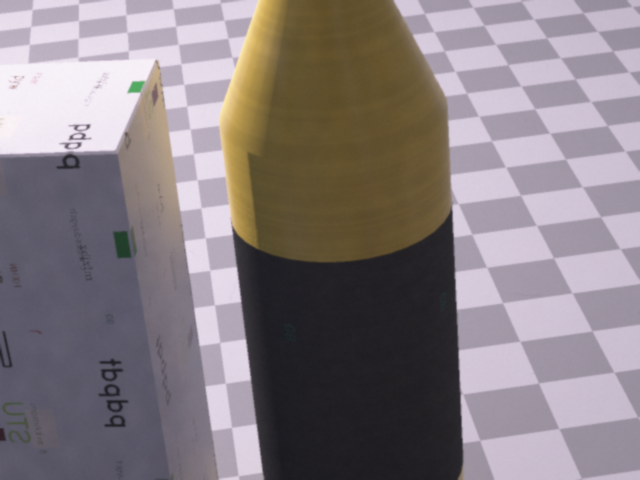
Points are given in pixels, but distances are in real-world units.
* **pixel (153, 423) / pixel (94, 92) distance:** 4.2 inches
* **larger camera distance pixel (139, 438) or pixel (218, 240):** pixel (218, 240)
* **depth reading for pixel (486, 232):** 31.9 inches
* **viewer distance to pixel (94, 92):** 19.3 inches
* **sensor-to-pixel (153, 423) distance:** 19.7 inches
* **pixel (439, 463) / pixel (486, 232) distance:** 10.6 inches
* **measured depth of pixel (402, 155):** 19.3 inches
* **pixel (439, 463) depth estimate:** 21.9 inches
